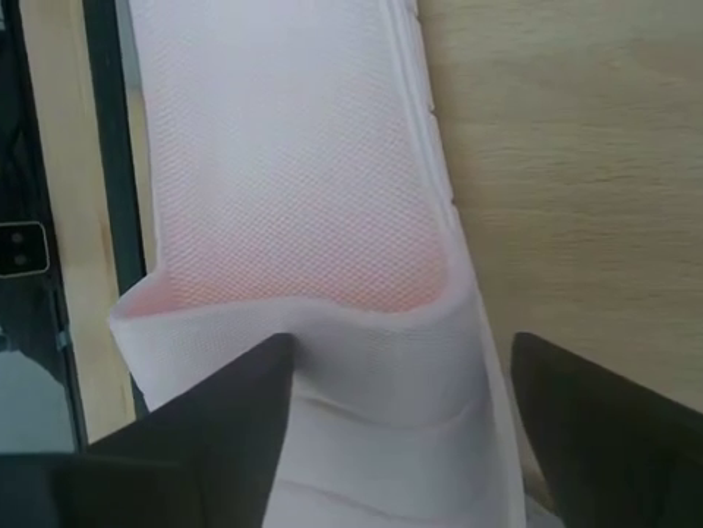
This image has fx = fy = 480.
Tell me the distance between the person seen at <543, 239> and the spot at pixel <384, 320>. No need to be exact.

Person not visible.

Find the distance between the pale pink slide seen at <280, 162> and the camera. No need to be exact.

~13 cm.

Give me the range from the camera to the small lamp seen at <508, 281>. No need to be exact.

Not in frame.

Let me know the depth of the strap seen at <368, 367>. No need to be exact.

~12 cm.

